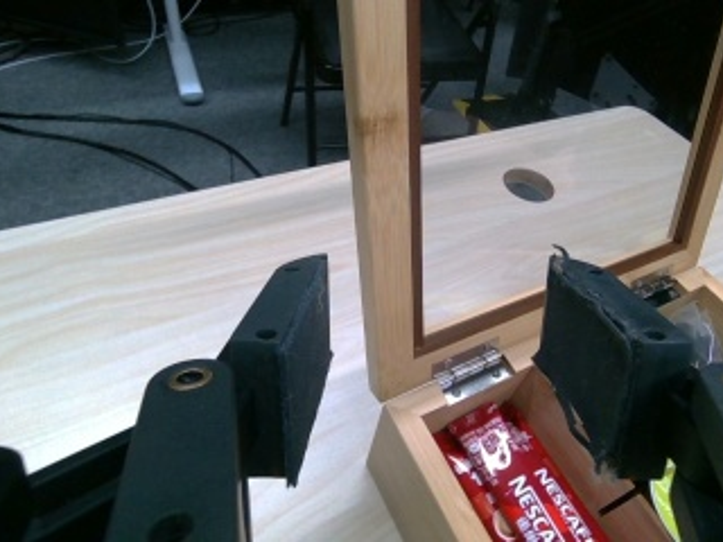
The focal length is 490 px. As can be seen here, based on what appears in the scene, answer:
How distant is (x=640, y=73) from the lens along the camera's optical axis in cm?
21.9

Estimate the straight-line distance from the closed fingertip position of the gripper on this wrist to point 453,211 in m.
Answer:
0.096

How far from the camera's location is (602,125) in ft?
0.730

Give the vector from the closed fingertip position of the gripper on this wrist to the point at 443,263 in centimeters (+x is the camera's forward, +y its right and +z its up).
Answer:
(9.6, 1.7, 1.1)

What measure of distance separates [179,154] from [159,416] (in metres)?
1.466

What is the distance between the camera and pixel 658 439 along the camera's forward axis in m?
0.072

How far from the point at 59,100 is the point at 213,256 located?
4.838 feet

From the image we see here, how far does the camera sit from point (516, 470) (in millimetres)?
217

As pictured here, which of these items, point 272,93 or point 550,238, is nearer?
point 550,238

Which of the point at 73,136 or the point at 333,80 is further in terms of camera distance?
the point at 73,136

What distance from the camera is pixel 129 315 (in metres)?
0.320

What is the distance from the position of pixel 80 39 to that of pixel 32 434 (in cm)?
186.5

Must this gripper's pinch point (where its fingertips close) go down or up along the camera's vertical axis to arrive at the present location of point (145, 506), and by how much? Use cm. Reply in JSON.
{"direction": "down", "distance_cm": 1.6}

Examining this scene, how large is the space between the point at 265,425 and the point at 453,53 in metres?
0.146

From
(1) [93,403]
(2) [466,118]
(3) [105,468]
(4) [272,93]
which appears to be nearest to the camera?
(3) [105,468]

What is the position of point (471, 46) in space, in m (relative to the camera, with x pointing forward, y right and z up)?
(0.173, 0.039, 0.081)

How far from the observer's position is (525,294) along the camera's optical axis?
238 millimetres

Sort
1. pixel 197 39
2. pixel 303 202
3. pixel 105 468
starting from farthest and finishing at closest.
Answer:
pixel 197 39
pixel 303 202
pixel 105 468

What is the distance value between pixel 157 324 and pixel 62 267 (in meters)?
0.082

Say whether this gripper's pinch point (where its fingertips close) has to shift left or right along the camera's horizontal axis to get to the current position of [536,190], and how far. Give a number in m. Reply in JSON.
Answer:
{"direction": "right", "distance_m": 0.062}

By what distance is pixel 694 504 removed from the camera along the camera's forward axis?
0.063 m

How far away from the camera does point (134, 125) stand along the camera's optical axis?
1.467 meters

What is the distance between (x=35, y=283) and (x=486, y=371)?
0.289m

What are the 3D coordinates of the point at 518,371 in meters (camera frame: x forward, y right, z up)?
(0.232, 0.076, -0.049)

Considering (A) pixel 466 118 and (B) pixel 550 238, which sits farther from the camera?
(B) pixel 550 238

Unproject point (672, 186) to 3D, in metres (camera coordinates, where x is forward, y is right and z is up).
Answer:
(0.265, 0.176, 0.048)

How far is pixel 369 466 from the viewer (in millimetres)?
265
